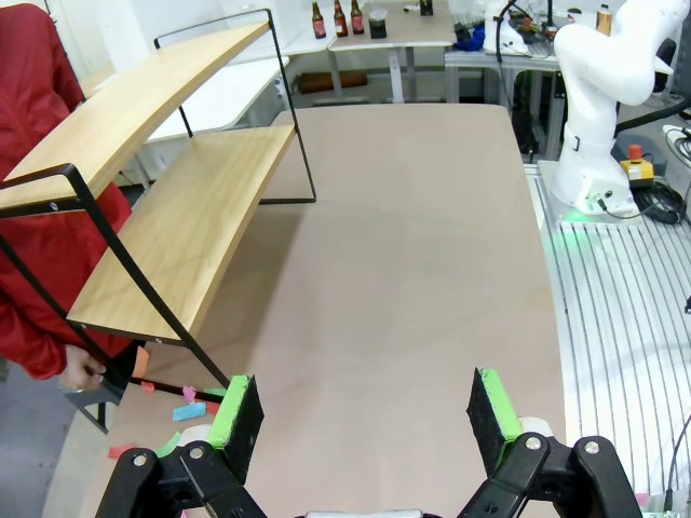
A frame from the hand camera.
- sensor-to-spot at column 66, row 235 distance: 21 inches.
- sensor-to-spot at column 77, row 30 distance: 78 inches.
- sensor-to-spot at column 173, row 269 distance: 16 inches.
